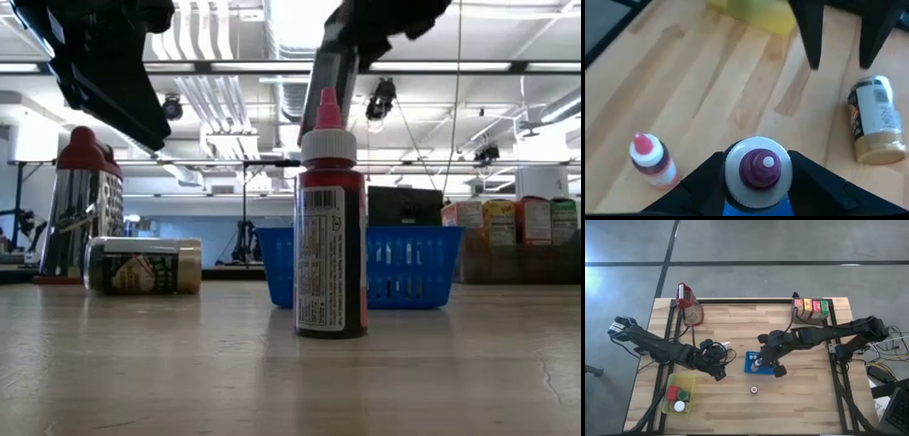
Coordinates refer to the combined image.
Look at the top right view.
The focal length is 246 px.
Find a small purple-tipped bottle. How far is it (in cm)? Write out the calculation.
Location: (757, 167)
Opposite edges: (758, 136), (758, 208)
Apparent size = 208 − 136 = 72 px
Actual size ≈ 2.8 cm
Distance = focal length × actual size ÷ apparent size = 246 × 2.8 ÷ 72 = 9.6 cm
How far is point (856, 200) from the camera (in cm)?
6.4
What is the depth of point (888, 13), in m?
0.198
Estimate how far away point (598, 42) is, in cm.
39.8
